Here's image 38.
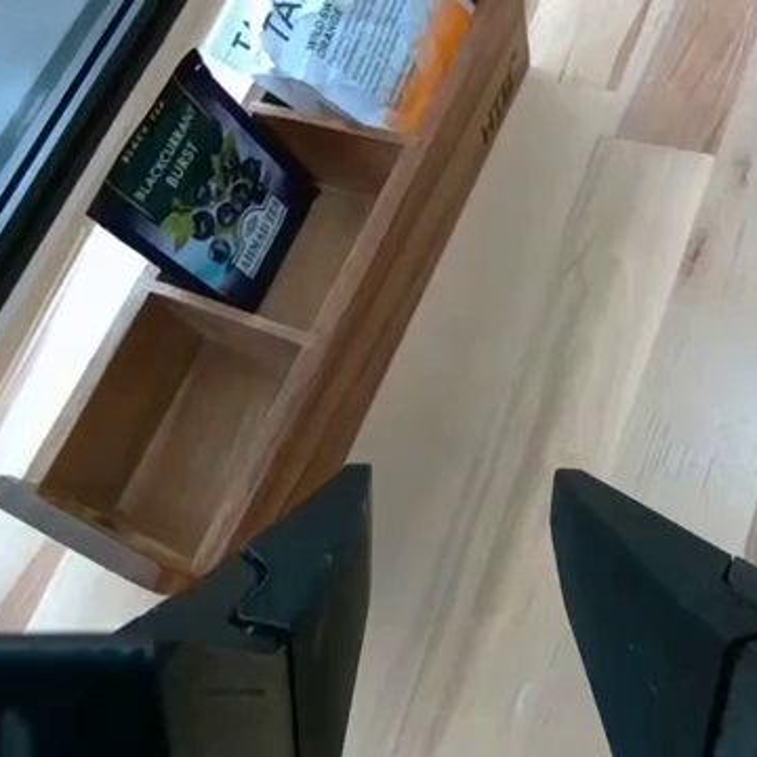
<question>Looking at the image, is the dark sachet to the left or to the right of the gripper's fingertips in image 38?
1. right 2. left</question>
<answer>2</answer>
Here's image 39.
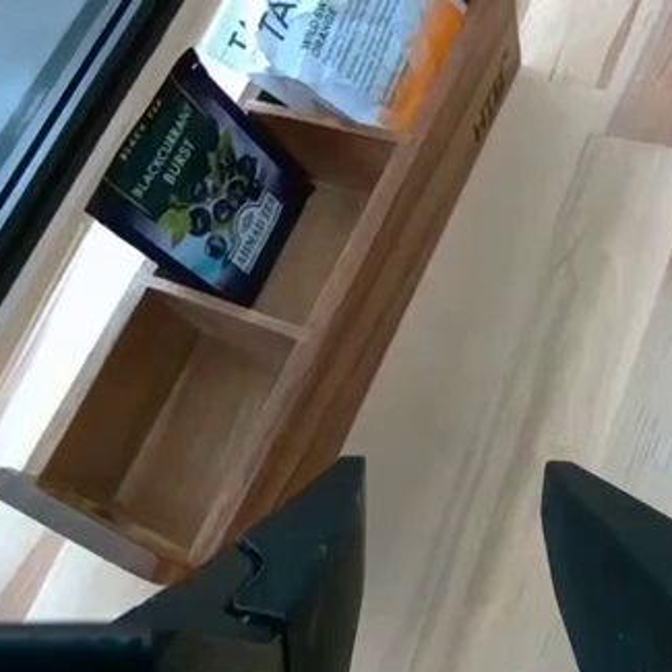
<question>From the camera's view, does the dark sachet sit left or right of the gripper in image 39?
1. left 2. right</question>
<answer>1</answer>
